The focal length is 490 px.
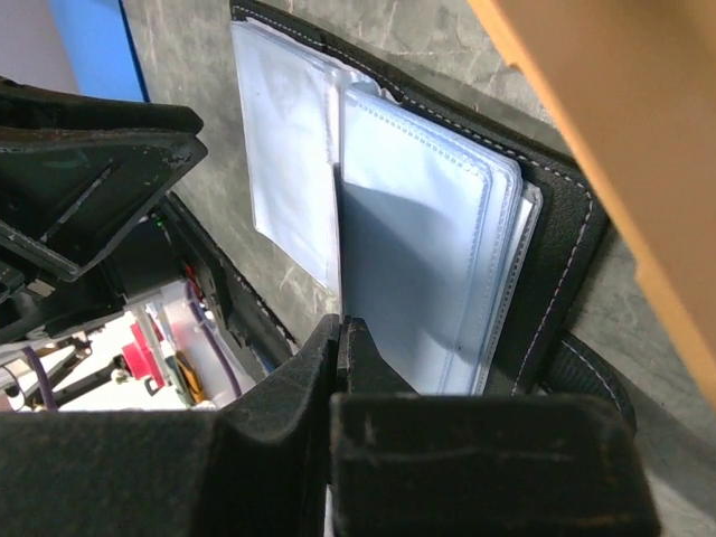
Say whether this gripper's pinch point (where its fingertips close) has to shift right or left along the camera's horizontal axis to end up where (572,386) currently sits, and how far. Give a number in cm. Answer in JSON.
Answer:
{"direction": "right", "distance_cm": 5.7}

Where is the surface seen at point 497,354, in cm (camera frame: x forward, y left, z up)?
(13.1, -3.8, -2.3)

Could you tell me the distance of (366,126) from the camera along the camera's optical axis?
0.131m

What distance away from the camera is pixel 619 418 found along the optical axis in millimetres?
33

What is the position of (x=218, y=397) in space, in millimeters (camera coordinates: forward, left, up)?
(683, 196, -181)

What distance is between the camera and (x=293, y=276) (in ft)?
0.854

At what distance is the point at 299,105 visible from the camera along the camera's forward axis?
16.1cm

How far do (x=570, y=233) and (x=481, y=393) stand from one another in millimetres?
62

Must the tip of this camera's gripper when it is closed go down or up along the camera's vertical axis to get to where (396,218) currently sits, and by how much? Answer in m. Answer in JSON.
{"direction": "up", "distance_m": 0.032}

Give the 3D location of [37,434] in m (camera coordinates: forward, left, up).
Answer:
(0.033, 0.022, -0.011)

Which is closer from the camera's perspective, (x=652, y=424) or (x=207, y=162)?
(x=652, y=424)

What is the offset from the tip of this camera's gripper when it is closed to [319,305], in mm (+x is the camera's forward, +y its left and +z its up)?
(94, 16, -1)

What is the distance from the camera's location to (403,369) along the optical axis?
17.2 centimetres

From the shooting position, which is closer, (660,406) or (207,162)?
(660,406)

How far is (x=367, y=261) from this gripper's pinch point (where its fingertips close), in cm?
2.6

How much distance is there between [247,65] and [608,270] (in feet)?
0.468

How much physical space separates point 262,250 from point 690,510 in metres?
0.232

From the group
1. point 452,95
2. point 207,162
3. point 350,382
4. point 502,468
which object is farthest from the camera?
point 207,162

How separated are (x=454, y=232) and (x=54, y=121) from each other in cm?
19.5

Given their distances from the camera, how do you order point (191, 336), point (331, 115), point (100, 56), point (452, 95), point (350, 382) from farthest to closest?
point (191, 336), point (100, 56), point (331, 115), point (452, 95), point (350, 382)

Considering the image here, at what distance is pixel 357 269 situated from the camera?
173mm

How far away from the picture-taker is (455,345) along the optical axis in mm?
139

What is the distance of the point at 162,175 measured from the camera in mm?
226

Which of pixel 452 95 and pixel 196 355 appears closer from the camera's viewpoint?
pixel 452 95

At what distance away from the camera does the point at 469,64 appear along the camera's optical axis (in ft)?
0.363

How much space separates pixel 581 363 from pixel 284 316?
21.0 centimetres

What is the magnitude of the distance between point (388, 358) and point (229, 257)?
21.1 cm
